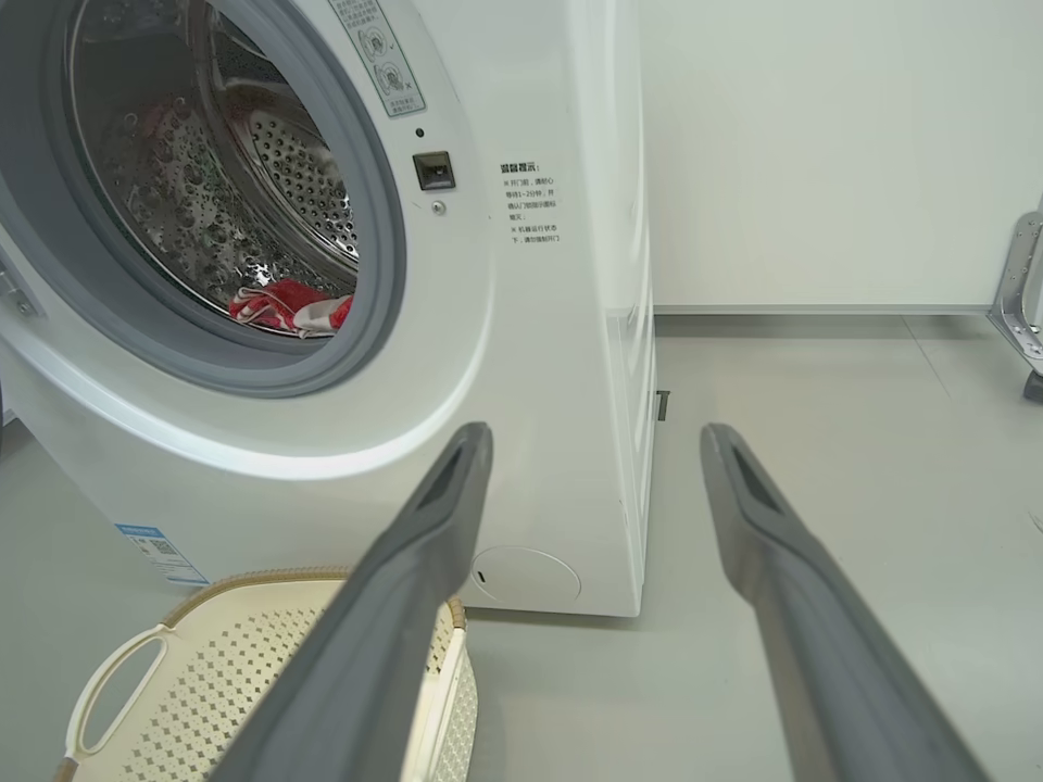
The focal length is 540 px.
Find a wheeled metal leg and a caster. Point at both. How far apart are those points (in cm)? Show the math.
Wheeled metal leg: at (1006, 311), depth ≈ 81.6 cm
Caster: at (1040, 389), depth ≈ 72.5 cm
Gap in the image plane ≈ 12.4 cm
Depth gap = 81.6 - 72.5 = 9.1 cm
Straight-line distance = √(gap in the image plane² + depth gap²) = √(12.4² + 9.1²) = 15.4 cm
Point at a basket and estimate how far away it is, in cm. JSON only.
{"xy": [229, 637], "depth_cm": 48.1}
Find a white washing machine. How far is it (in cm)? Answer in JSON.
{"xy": [166, 159], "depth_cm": 57.6}
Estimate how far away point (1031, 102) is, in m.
0.654
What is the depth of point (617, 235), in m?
0.350
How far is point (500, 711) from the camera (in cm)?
48.3
